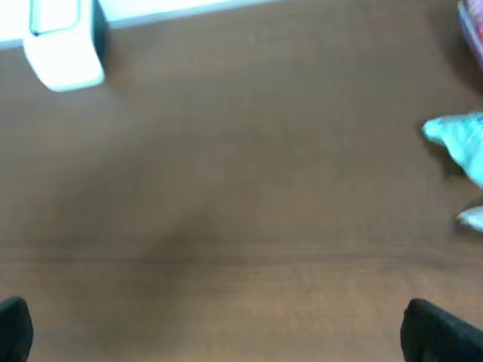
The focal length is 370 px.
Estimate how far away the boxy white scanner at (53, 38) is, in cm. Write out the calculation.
Actual size ≈ 10.8 cm
Edge pixels: (24, 38), (106, 38)
Apparent size = 106 - 24 = 82 px
Distance from the camera = focal length · actual size / apparent size = 370 · 10.8 / 82 = 48.7 cm
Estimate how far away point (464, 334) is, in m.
0.073
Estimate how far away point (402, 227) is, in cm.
30.4
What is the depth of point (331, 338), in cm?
26.8
